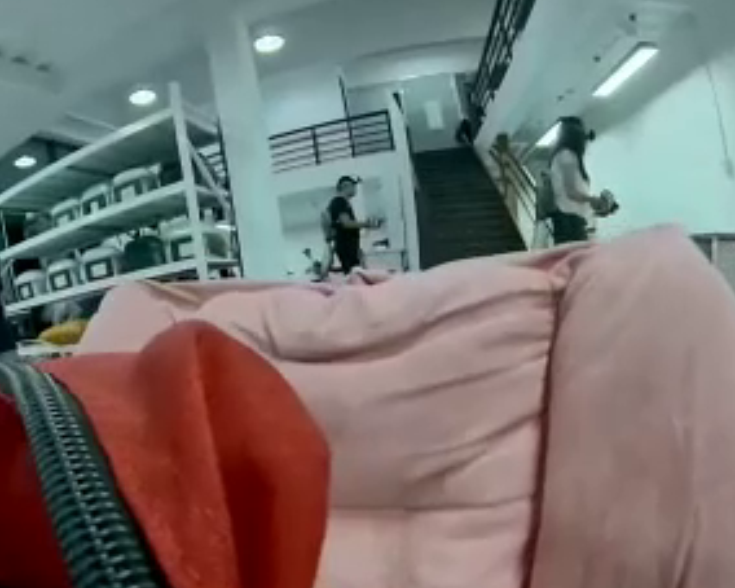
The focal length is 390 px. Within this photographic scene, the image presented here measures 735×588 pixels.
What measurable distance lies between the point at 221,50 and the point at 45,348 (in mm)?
2330

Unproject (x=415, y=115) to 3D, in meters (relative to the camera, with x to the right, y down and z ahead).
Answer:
(0.850, -2.799, 6.590)

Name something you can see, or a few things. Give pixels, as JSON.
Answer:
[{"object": "thick black zip", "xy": [107, 581]}]

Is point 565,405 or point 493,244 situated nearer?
point 565,405

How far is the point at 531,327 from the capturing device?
35.1cm

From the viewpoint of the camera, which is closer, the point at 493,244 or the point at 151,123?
the point at 151,123

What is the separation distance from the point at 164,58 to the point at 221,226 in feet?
5.045

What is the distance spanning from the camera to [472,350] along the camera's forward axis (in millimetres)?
341

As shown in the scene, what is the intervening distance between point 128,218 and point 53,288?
36.86 inches

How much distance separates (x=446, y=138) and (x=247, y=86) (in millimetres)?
4759

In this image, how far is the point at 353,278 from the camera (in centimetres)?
42.5

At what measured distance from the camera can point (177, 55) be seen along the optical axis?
267.0cm

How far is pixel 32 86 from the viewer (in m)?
2.317

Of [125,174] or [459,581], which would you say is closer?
[459,581]

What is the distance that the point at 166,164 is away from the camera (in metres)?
2.177

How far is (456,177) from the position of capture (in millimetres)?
5917

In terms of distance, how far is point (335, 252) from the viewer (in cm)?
475.3

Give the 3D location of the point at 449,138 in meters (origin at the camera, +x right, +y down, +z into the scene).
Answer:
(1.340, -2.424, 6.637)
